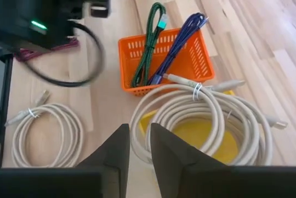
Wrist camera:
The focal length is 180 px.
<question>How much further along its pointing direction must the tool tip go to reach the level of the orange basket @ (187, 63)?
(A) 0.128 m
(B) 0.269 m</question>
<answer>B</answer>
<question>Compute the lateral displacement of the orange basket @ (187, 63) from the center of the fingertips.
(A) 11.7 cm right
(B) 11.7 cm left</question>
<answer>A</answer>
